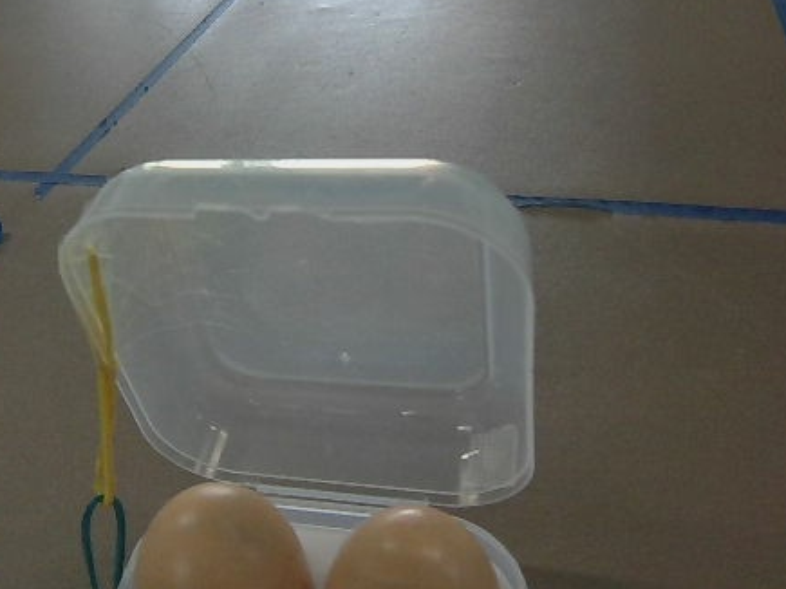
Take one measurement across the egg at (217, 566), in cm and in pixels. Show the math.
Actual size ≈ 4.0 cm
Endpoints: (136, 566), (306, 566)
Apparent size = 306 - 136 = 170 px
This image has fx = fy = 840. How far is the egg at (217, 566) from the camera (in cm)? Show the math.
Depth = focal length · actual size / apparent size = 840 · 4.0 / 170 = 19.8 cm
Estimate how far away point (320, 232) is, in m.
0.179
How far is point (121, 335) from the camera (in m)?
0.204
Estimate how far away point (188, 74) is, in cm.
57.3
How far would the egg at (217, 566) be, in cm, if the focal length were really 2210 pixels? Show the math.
Depth = focal length · actual size / apparent size = 2210 · 4.0 / 170 = 52.0 cm
